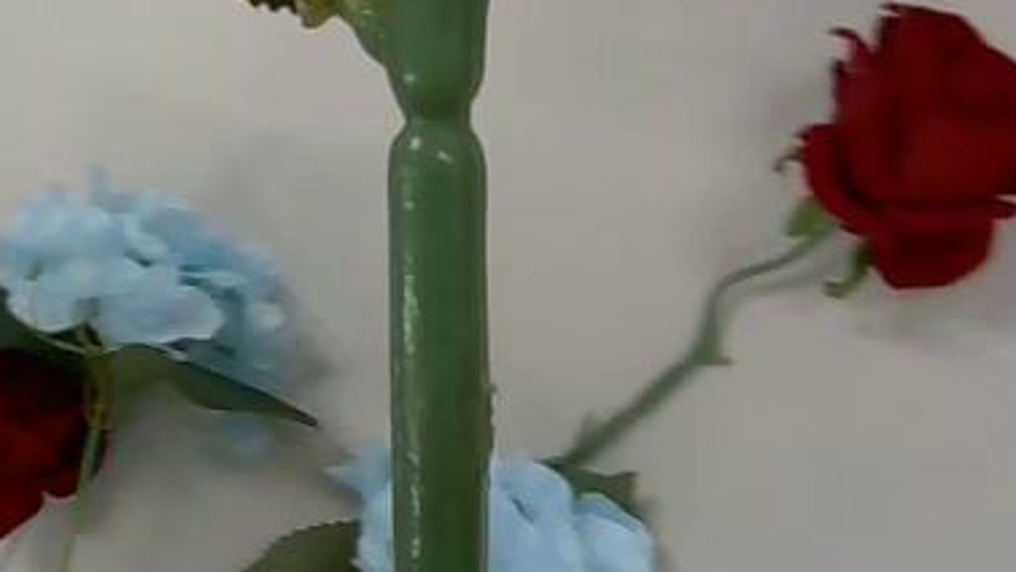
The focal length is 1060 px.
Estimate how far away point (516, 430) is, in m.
0.443
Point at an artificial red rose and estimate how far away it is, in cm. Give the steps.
Pixel: (925, 141)
Opposite edges: (841, 223), (1001, 51)
Size in pixels = √((1001 − 841)² + (223 − 51)²) = 235 px
Physical size ≈ 7.1 cm
Distance = focal length × physical size / size in pixels = 1060 × 7.1 / 235 = 32.0 cm
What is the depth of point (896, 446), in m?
0.370
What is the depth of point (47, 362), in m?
0.524
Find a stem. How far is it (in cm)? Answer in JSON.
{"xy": [707, 344], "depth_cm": 40.9}
